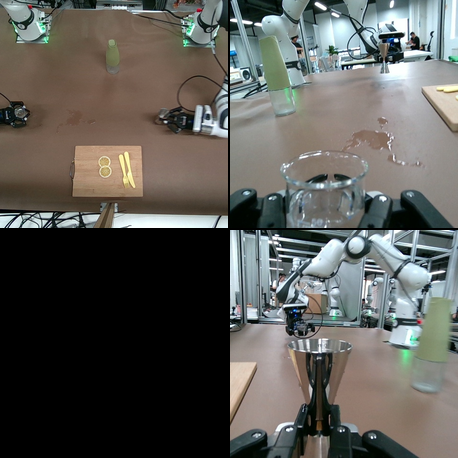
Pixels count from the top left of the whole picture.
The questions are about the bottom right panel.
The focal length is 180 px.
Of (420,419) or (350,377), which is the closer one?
(420,419)

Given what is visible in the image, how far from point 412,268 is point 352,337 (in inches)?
20.61

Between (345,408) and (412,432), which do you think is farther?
(345,408)

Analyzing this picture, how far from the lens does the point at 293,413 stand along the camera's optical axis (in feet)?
1.103

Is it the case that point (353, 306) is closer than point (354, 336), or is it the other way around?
point (354, 336)

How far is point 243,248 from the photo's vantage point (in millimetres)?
1288

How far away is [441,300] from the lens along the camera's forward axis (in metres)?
0.441

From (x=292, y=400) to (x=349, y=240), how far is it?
2.424 ft

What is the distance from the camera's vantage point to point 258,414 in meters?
0.322

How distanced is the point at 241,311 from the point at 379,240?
3.634 ft

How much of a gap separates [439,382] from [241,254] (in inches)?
58.06

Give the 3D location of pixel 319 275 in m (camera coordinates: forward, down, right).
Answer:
(0.884, -0.331, -0.119)

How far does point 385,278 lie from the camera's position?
160.8 centimetres

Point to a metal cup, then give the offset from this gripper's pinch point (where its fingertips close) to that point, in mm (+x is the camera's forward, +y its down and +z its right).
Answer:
(319, 367), offset (-48, -49, 6)

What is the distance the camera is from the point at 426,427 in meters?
0.337

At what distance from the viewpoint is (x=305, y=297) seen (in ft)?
2.989

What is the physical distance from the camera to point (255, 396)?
1.249ft

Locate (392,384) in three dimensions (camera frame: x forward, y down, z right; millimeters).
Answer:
(507, 110, 131)
